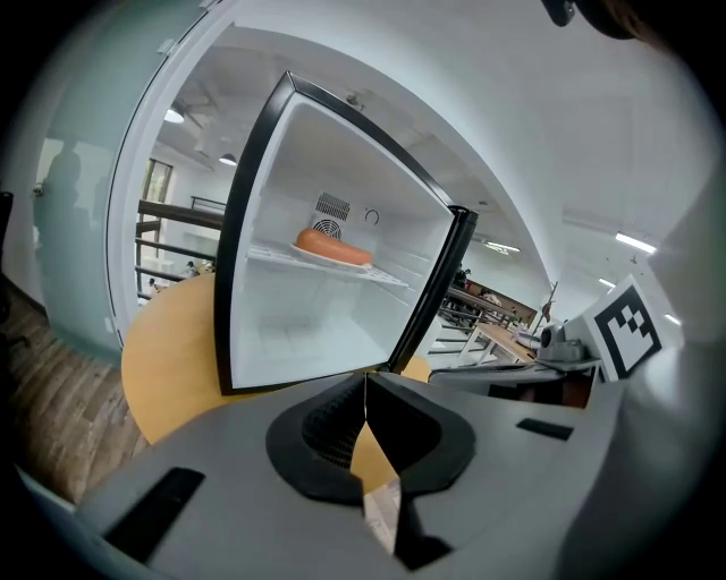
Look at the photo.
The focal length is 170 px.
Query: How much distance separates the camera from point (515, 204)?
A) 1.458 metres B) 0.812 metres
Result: A) 1.458 metres
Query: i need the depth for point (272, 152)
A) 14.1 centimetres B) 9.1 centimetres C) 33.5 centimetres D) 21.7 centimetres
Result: A) 14.1 centimetres
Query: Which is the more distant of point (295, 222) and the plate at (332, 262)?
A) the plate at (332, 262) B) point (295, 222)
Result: B) point (295, 222)
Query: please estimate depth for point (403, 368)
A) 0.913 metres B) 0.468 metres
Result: B) 0.468 metres
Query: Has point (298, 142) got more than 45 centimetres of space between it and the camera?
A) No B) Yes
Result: A) No
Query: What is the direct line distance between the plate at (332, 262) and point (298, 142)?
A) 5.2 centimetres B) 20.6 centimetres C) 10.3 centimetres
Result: B) 20.6 centimetres
